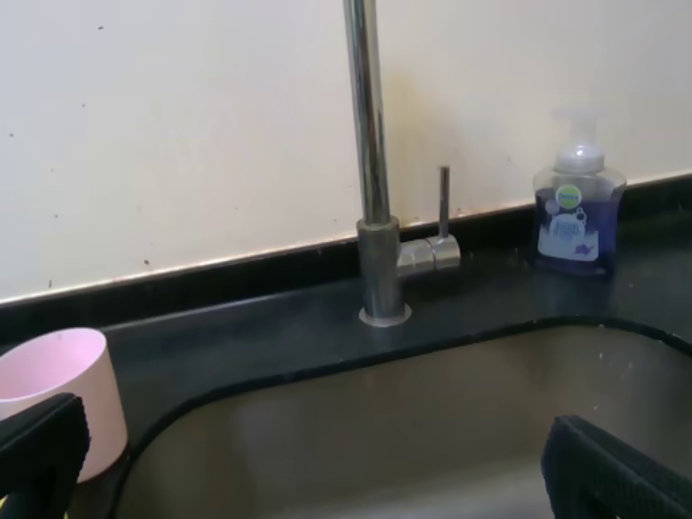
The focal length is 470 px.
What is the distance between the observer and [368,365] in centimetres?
40.1

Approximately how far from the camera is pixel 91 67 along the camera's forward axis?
40.7 centimetres

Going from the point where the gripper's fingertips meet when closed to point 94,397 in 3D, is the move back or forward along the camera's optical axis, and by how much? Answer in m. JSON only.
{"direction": "forward", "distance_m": 0.194}

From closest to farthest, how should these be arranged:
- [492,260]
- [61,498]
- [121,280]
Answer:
[61,498]
[121,280]
[492,260]

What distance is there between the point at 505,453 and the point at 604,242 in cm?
23.4

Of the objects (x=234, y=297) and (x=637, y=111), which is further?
(x=637, y=111)

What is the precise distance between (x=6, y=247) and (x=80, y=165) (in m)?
0.113

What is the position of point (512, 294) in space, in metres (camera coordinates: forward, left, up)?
(0.466, -0.160, -0.034)

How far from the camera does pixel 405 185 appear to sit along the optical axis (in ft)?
1.697

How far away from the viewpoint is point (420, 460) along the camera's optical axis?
0.385 meters

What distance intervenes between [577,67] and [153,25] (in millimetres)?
431

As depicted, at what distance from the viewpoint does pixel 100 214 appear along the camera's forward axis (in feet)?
1.477

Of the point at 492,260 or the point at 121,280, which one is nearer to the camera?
the point at 121,280

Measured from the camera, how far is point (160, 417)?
352 mm

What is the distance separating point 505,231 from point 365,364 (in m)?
0.254

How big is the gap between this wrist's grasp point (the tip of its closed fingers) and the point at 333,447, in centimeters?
32.3

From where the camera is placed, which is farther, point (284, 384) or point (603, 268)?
point (603, 268)

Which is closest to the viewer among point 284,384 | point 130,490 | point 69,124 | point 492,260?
point 130,490

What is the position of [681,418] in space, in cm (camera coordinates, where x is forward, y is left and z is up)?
(37.5, -25.5, -12.2)

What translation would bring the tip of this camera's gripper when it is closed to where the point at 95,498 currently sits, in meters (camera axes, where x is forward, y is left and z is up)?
(0.194, 0.155, -0.118)

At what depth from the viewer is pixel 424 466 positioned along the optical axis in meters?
0.381

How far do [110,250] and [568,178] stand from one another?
18.16 inches

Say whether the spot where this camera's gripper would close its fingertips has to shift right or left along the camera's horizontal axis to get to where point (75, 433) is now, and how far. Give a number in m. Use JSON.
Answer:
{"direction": "left", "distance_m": 0.049}

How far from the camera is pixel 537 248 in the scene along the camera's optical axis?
518mm

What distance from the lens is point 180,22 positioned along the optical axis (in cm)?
41.2

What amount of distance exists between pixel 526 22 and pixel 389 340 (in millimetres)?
351

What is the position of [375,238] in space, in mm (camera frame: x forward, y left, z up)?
(411, -25, 18)
